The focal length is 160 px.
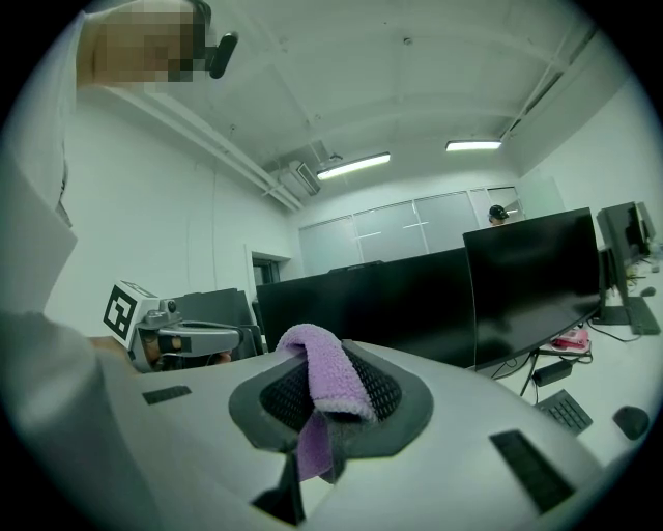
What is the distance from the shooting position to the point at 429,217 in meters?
2.627

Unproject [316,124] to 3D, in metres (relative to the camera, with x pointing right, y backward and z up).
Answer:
(-0.260, -2.086, 2.263)

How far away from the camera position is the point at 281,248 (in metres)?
3.012

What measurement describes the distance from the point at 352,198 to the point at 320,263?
1493 mm

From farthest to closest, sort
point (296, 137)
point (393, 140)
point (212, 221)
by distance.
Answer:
point (393, 140), point (296, 137), point (212, 221)

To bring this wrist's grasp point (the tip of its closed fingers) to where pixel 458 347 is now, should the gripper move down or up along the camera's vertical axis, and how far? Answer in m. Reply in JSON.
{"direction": "down", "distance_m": 0.158}

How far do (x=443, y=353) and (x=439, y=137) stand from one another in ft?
13.645

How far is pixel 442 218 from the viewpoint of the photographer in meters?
2.552

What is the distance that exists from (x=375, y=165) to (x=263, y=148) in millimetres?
2237

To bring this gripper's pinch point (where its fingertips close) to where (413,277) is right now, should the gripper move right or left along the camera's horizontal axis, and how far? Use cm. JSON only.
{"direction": "right", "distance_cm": 19.3}

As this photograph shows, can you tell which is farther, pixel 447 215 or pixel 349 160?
pixel 349 160

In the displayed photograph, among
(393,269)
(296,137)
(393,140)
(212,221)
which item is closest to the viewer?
(393,269)

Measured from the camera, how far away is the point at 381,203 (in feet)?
9.485

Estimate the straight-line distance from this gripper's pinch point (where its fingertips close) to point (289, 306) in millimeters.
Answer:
301

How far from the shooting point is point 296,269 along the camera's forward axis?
328.9cm

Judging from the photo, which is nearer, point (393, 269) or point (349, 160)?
point (393, 269)

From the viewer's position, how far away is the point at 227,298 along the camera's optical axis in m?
0.455

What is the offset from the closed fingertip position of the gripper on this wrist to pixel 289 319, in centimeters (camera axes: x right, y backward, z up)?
(-10.3, -27.4, -9.6)

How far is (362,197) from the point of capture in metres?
3.003

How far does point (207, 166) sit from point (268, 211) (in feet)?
4.507

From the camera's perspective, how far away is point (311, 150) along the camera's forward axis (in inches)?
104.53

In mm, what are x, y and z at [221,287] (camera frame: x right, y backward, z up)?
(-1281, -1572, -296)

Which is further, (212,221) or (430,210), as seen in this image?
(430,210)

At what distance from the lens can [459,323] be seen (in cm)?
30.1

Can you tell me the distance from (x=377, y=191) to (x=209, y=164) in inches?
113.83

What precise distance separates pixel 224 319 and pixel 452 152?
4428 millimetres

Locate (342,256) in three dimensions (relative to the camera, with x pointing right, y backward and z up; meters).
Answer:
(0.199, -3.047, 0.108)
